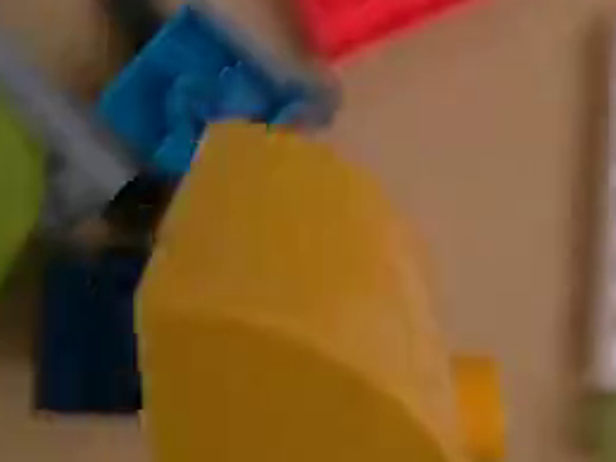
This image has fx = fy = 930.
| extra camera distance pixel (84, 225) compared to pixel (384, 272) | 5.4 inches |
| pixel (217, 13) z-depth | 8.8 inches |
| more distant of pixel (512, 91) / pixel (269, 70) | Pixel (512, 91) |
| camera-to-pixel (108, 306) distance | 7.9 inches |
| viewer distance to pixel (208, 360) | 2.3 inches |
